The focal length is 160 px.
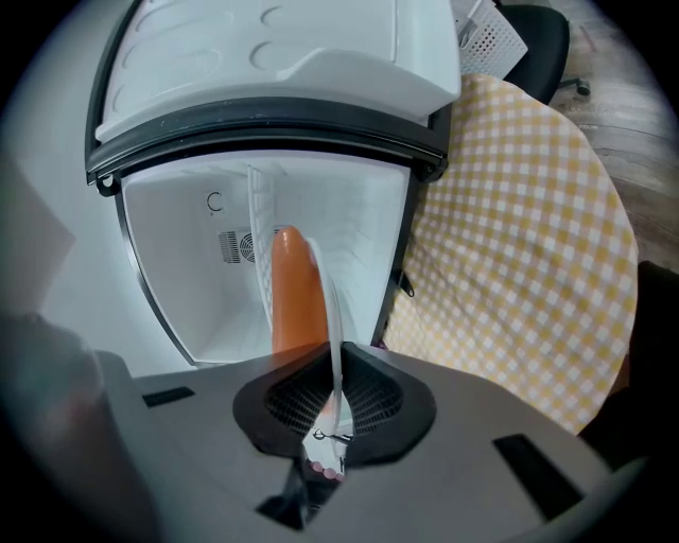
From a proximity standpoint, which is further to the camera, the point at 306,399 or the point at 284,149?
the point at 284,149

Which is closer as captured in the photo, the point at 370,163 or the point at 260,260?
the point at 370,163

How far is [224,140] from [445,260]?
27.3 cm

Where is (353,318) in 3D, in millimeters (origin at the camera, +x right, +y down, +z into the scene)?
(32, 133, 403)

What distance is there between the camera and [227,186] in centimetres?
27.3

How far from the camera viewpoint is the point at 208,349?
28.0 centimetres

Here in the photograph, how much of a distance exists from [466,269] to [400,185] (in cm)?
13.5

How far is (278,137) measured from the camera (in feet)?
0.368

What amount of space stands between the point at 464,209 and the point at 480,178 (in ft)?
0.129

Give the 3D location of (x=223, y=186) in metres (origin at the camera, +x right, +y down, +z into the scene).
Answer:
(-0.246, -0.170, 0.269)

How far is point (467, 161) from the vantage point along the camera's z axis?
0.136 meters

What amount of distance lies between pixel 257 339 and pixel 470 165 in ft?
1.634

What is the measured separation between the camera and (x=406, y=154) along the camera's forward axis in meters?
0.139

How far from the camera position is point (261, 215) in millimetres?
230

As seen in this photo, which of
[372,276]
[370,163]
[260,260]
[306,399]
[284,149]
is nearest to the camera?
[306,399]

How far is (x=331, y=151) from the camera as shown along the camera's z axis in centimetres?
15.0

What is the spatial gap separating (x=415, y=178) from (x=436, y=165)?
3.3cm

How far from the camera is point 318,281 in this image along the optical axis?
11.8 centimetres

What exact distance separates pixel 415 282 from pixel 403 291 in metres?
0.033

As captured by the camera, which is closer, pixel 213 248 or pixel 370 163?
pixel 370 163

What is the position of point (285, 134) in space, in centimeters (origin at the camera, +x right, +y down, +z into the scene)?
(-4.7, -11.3, 10.8)

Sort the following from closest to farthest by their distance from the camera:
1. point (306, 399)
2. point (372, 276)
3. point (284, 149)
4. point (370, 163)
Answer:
point (306, 399) → point (284, 149) → point (370, 163) → point (372, 276)

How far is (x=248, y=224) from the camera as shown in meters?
0.323
